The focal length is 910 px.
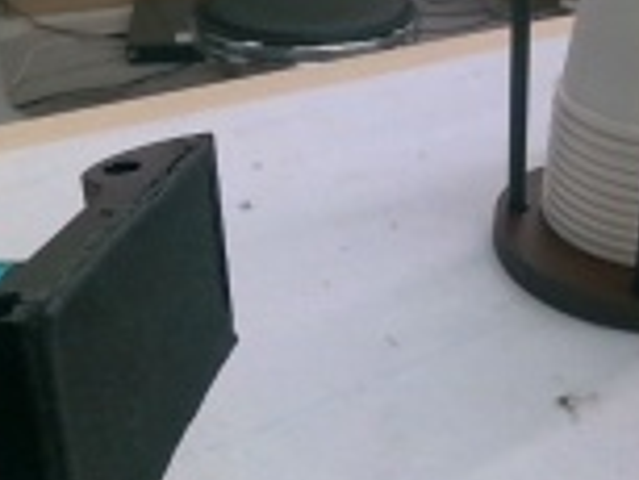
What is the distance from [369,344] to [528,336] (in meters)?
0.051

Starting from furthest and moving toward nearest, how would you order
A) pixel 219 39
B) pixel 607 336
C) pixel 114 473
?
pixel 219 39, pixel 607 336, pixel 114 473

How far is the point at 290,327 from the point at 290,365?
0.062 feet

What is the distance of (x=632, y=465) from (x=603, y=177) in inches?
3.77

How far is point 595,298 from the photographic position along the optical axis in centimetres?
28.6

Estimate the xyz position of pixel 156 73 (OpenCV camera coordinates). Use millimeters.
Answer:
(-368, -392, 2189)

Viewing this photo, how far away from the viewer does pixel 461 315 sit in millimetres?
298

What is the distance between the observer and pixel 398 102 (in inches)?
17.73

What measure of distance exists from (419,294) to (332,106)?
0.163 meters

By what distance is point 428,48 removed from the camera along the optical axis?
0.516m

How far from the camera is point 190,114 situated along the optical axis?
43.9 cm

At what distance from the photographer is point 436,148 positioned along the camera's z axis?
0.404 meters

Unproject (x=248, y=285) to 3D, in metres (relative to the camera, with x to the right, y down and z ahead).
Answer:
(-0.022, 0.015, 0.317)

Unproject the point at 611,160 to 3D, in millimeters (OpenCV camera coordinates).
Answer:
(95, -26, 283)

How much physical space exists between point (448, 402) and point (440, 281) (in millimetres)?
63

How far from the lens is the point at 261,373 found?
0.909 ft

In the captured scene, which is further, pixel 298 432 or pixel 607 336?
pixel 607 336

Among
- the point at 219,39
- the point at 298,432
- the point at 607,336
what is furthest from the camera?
the point at 219,39

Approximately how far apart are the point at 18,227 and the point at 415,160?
15.8 cm

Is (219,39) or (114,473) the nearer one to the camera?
(114,473)

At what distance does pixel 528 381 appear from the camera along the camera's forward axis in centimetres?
26.8

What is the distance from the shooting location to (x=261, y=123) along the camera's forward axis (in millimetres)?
429
